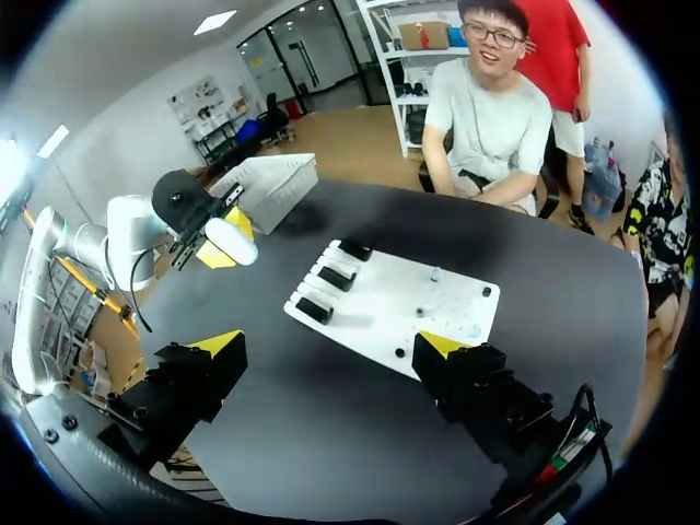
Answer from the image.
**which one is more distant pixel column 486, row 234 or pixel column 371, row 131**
Pixel column 371, row 131

